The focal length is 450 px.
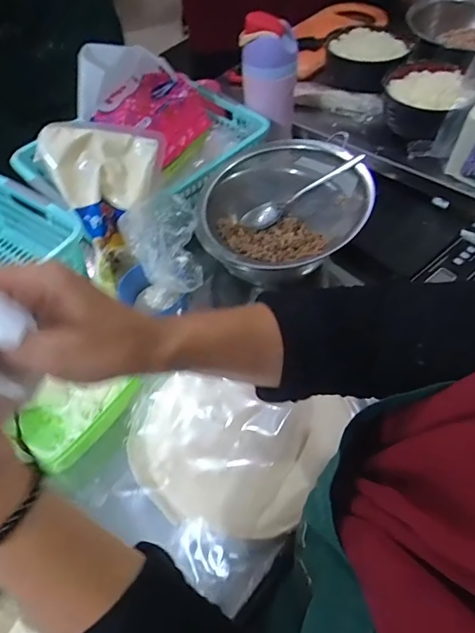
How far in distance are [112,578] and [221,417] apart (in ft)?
0.79

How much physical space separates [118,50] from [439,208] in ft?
1.58

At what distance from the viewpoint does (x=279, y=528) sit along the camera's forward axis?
0.42 meters

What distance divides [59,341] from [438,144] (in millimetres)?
608

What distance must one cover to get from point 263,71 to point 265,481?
0.54 m

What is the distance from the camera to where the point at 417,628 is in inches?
7.42

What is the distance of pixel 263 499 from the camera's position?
44.0 cm

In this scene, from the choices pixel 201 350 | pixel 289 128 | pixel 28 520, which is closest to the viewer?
pixel 28 520

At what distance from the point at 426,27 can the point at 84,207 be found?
2.190ft

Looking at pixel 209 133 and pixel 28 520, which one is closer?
pixel 28 520

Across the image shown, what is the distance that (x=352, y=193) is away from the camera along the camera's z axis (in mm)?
600

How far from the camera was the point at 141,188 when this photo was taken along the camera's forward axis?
0.51 meters

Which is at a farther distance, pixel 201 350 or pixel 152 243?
pixel 152 243

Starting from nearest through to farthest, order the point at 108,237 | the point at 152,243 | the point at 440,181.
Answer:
the point at 152,243 < the point at 108,237 < the point at 440,181

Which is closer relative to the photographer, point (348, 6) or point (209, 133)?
point (209, 133)

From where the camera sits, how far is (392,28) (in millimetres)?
742

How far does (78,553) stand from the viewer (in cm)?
23.9

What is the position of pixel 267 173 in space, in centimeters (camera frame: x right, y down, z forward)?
(4.1, -19.9, 62.9)

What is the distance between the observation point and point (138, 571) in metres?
0.26

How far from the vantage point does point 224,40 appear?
3.820 feet

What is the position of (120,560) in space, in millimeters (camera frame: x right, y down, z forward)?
(-67, 139, 257)

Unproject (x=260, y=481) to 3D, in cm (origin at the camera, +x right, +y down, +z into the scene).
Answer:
(2.3, 16.4, 44.9)

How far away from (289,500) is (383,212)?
0.47 m
